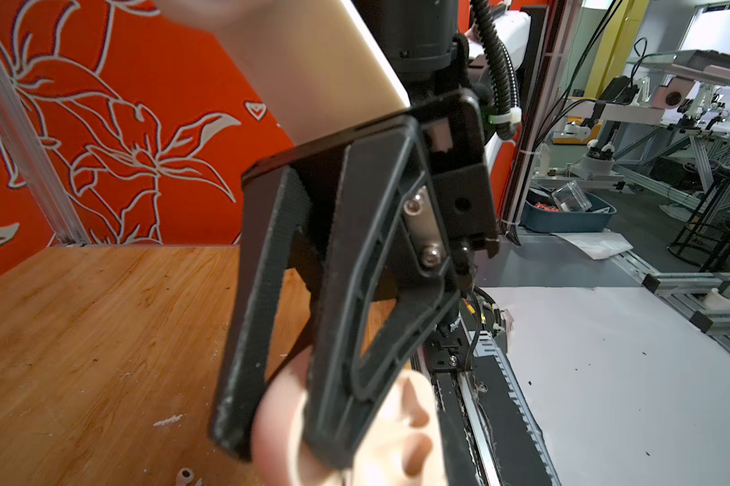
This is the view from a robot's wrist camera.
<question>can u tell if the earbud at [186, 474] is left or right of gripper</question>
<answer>left</answer>
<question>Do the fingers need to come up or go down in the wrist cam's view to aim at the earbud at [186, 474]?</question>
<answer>down</answer>
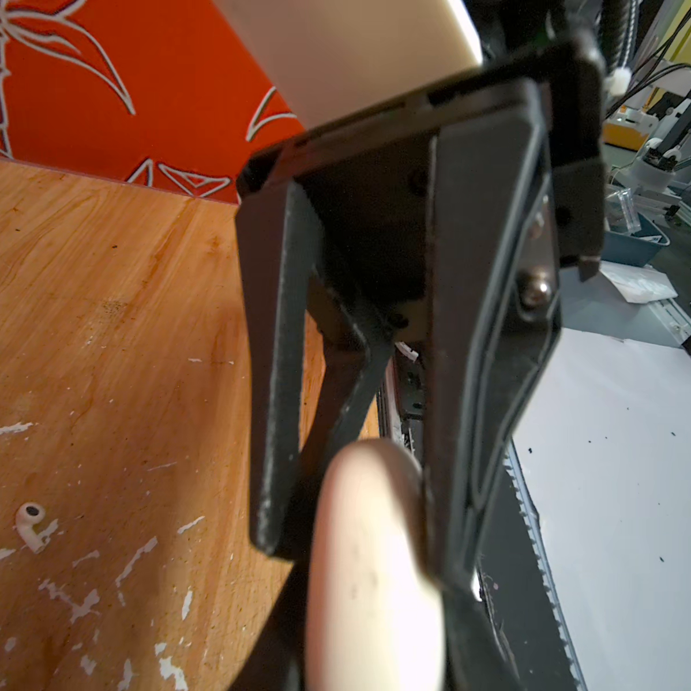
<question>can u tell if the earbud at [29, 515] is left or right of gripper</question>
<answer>left</answer>
